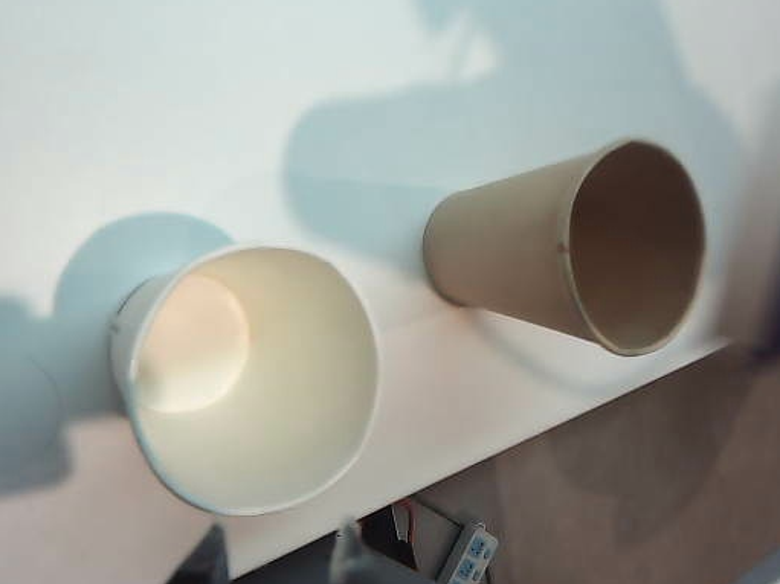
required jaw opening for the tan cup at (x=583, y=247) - 65 mm
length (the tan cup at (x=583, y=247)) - 100 mm
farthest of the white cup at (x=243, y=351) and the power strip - the power strip
